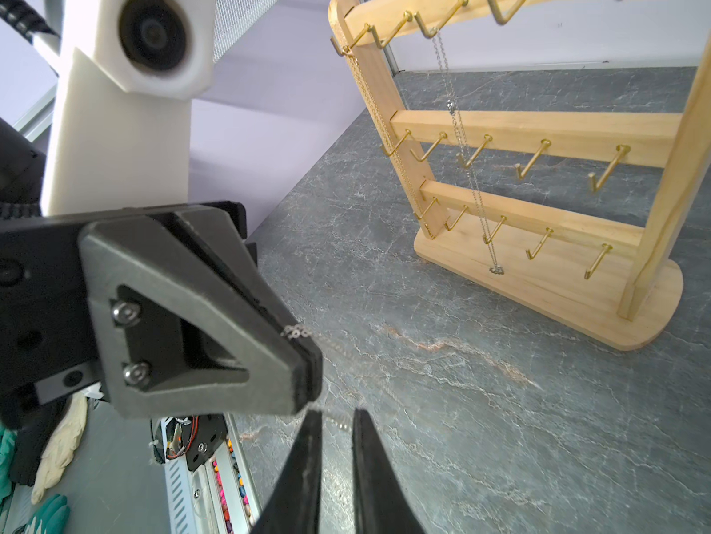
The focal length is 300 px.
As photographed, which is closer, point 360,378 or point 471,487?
point 471,487

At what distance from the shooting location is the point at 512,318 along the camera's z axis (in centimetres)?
32.8

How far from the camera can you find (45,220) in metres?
0.07

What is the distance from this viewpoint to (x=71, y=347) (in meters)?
0.08

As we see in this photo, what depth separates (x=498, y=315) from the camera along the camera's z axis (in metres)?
0.34

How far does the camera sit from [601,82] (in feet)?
1.41

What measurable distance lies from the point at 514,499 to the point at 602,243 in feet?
0.66

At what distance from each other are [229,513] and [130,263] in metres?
0.41

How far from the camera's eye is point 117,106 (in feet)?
0.27

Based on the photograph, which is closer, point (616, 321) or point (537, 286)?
point (616, 321)

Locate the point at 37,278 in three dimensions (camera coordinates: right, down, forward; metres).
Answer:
(-0.083, 0.003, 0.072)

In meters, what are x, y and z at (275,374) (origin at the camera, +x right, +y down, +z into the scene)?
(-0.019, 0.024, 0.070)

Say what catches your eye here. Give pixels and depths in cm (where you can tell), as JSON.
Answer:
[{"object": "jewelry display stand", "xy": [537, 133], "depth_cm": 20.6}, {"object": "gold chain", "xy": [368, 94]}, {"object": "silver chain", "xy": [459, 127]}]

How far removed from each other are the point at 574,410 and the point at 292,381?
0.966ft

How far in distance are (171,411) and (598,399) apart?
1.043 feet

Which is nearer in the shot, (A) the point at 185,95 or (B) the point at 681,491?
(A) the point at 185,95

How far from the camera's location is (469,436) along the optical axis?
0.962 ft

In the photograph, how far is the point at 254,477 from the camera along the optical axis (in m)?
0.37
